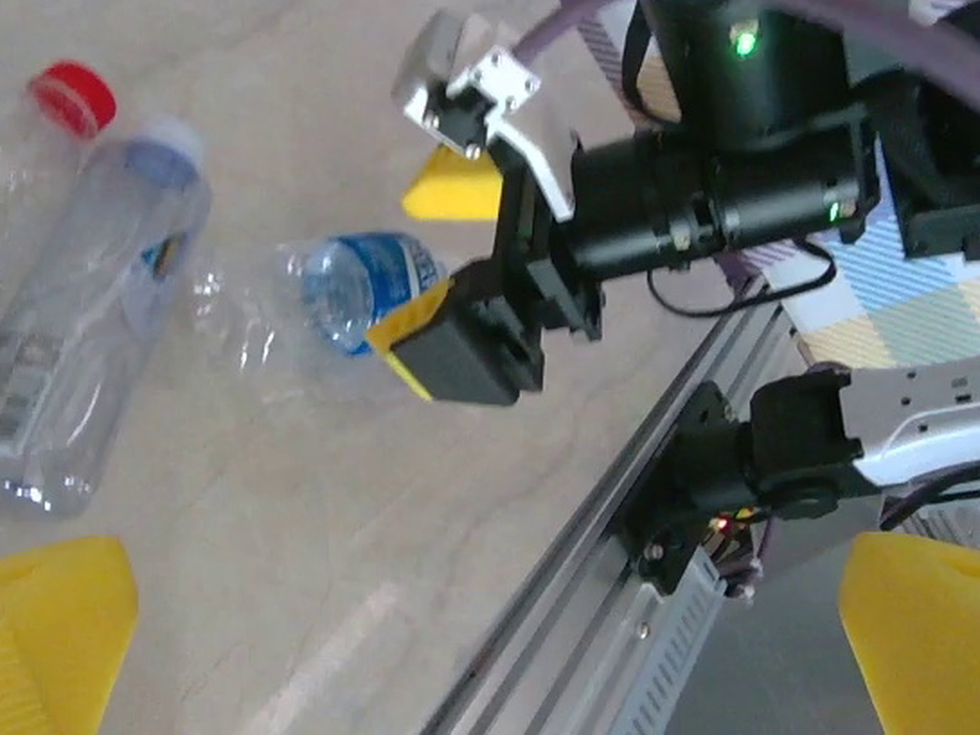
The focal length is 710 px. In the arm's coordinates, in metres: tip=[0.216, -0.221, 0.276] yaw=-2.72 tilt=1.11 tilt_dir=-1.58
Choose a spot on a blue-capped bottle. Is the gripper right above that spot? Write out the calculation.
Blue-capped bottle: pixel (26, 446)
Where the gripper would land: (53, 648)
Gap right in the picture ~ -0.034 m
Gap up in the picture ~ 0.060 m
Picture right, in the arm's axes = (cos(yaw), sin(yaw)) = (cos(-2.72), sin(-2.72)) = (-0.912, -0.409)
Picture up, in the arm's axes = (-sin(yaw), cos(yaw)) = (0.409, -0.912)
Move = gap right * picture right + gap up * picture up = -0.034 * (-0.912, -0.409) + 0.060 * (0.409, -0.912) = (0.056, -0.041) m
New position = tip + move = (0.216, -0.221) + (0.056, -0.041) = (0.272, -0.262) m
Distance to move = sqrt(0.056**2 + (-0.041)**2) = 0.069 m
Lined up (within 0.02 m)? 0.069 >= 0.02, so no
